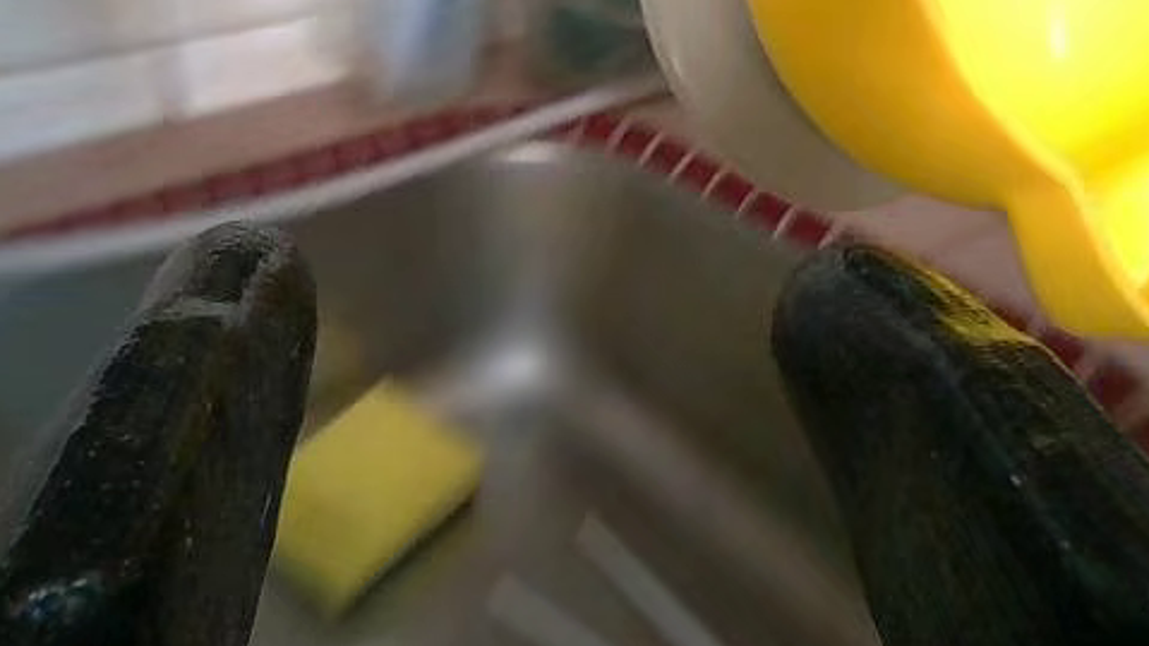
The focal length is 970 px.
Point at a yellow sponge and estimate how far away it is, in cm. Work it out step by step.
Location: (387, 469)
Opposite edges: (314, 434), (411, 544)
Apparent size = √((411 − 314)² + (544 − 434)²) = 147 px
Physical size ≈ 6.8 cm
Distance from the camera = focal length × physical size / apparent size = 970 × 6.8 / 147 = 44.9 cm
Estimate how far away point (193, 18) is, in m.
0.44
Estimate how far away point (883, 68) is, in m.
0.15
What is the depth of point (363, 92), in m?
0.47
